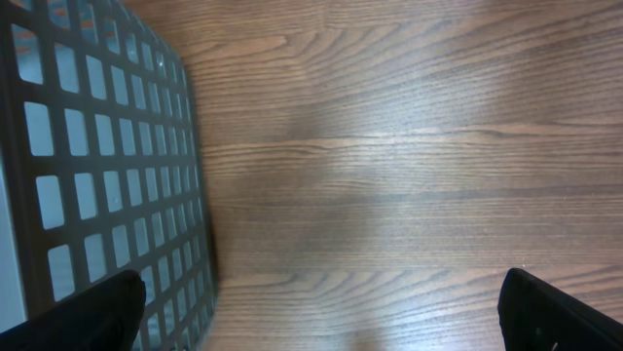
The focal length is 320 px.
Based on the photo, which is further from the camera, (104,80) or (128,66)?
(128,66)

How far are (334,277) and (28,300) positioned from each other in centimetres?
29.8

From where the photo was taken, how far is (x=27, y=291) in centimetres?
12.8

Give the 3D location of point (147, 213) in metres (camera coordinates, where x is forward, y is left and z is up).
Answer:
(0.228, 0.120, -0.026)

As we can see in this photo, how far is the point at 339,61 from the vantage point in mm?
360

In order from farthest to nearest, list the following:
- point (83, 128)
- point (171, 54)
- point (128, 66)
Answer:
point (171, 54)
point (128, 66)
point (83, 128)

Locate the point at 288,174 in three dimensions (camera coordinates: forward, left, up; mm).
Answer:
(376, 29, 3)

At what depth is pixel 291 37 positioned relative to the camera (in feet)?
1.194

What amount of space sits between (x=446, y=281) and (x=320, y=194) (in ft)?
0.581

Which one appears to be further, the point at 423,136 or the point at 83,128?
the point at 423,136

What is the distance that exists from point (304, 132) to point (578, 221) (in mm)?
321

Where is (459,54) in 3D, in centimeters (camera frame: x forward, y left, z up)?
(34.5, -16.2, 13.4)

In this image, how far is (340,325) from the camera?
384 mm

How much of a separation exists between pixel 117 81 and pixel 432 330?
0.401m

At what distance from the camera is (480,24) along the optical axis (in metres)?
0.341

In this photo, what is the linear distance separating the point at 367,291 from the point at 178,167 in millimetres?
253

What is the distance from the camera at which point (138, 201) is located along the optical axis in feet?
0.718

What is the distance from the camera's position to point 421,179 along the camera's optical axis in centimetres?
36.0

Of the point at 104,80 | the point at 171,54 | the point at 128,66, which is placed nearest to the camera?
the point at 104,80

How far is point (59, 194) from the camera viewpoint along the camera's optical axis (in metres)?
0.149

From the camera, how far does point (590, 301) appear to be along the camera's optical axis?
35.0 cm

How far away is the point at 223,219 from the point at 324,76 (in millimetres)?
210

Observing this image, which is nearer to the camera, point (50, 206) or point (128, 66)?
point (50, 206)
